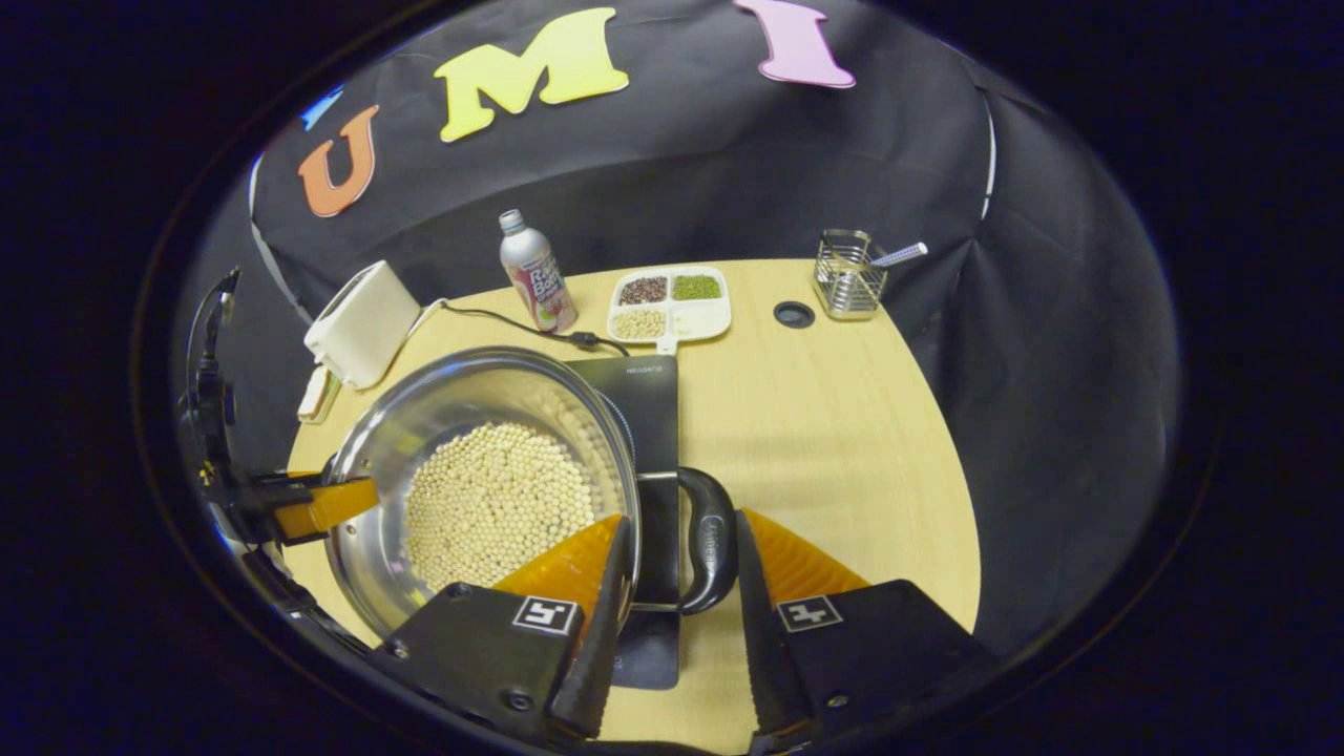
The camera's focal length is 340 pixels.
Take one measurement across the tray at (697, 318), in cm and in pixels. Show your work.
Actual span: about 16.3 cm
Edges: (609, 310), (730, 310)
Apparent span = 730 - 609 = 121 px
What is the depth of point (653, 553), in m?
0.206
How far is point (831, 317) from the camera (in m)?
0.400
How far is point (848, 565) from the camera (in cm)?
21.9
